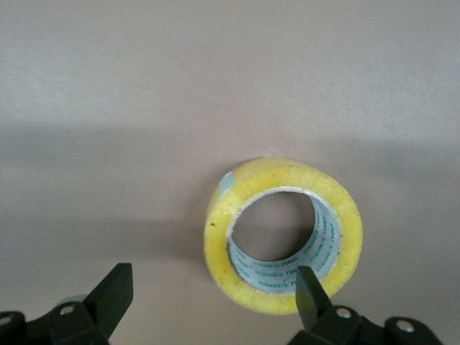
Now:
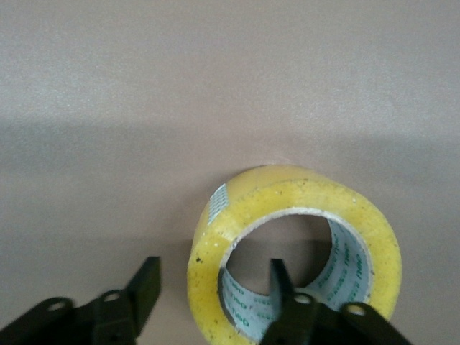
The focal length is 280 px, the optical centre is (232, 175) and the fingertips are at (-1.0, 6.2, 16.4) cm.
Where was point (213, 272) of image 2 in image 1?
[223, 233]
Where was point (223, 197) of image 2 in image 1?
[231, 179]
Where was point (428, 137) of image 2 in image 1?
[390, 136]
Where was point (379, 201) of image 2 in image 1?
[351, 185]
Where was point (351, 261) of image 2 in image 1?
[327, 230]
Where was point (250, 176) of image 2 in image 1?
[250, 164]
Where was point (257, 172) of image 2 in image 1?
[256, 161]
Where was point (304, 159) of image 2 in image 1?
[293, 152]
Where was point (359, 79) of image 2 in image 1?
[335, 90]
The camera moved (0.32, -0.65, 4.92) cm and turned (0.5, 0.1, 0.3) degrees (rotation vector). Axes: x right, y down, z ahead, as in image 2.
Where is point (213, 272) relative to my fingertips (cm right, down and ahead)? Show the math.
Same point in image 1: (223, 233)
Lens distortion: small
Without the rotation = (223, 233) rotated by (-0.5, -0.1, -0.3) degrees = (223, 236)
Parallax in y = 236 − 272 = -36 px
Pixels from centre = 236 − 175 = 61 px
Depth = (focal length × move down − pixels from centre × move ahead) ÷ parallax = (280 × (-0.65) − 61 × 4.92) ÷ (-36) = (-182 − 300.12) ÷ (-36) = -482.12 ÷ (-36) = 13.4 cm
Right of the camera = (x − centre x) × depth ÷ focal length = (213 − 232) × 13.4 ÷ 280 = -0.9 cm
Down from the camera = (y − centre y) × depth ÷ focal length = (272 − 175) × 13.4 ÷ 280 = 4.6 cm
Offset = (right, down, depth) − fingertips = (-0.9, 4.6, 13.4) − (-1.0, 6.2, 16.4) = (0.1, -1.6, -3.0) cm
Between the fingers? no
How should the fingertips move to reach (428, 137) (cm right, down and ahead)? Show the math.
Same point in image 1: (390, 136)
Lens distortion: small
Without the rotation = (390, 136) rotated by (-0.5, -0.1, -0.3) degrees = (389, 138)
Parallax in x = 389 − 428 = -39 px
Pixels from centre = 389 − 232 = 157 px
Depth = (focal length × move right − pixels from centre × move ahead) ÷ parallax = (280 × 0.32 − 157 × 4.92) ÷ (-39) = (89.6 − 772.44) ÷ (-39) = -682.84 ÷ (-39) = 17.5 cm
Right of the camera ≈ 12.4 cm
Down from the camera ≈ -2.4 cm
Offset = (right, down, depth) − fingertips = (12.4, -2.4, 17.5) − (-1.0, 6.2, 16.4) = (13.4, -8.6, 1.1) cm
Between the fingers? no
